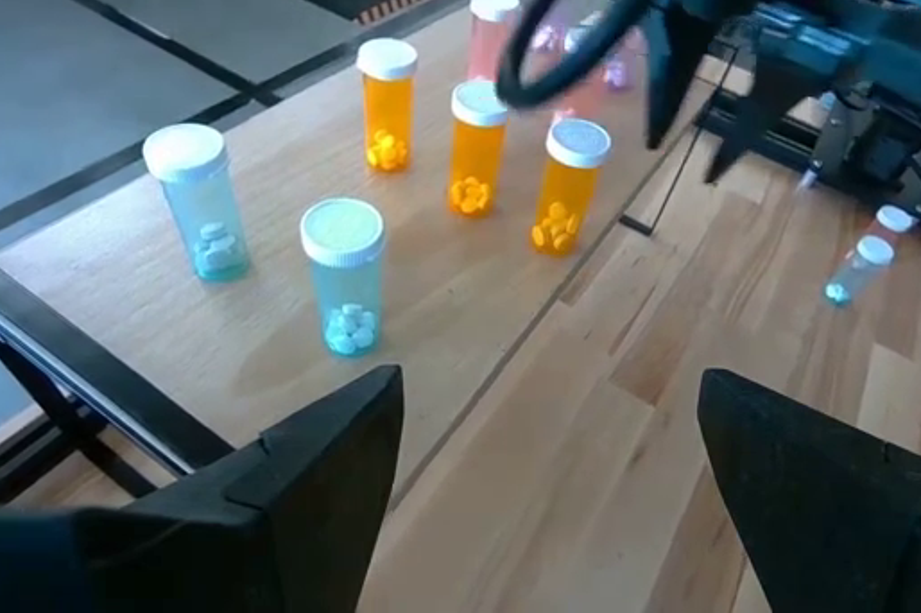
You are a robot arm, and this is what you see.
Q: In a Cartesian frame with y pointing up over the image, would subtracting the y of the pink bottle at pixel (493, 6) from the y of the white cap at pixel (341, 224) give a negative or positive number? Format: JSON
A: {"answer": "negative"}
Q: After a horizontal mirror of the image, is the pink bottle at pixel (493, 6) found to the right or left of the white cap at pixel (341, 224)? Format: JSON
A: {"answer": "left"}
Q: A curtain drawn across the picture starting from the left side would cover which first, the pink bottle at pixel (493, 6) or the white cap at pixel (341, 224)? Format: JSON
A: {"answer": "the white cap"}
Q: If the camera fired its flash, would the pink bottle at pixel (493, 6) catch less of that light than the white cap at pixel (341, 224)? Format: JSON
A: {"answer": "yes"}
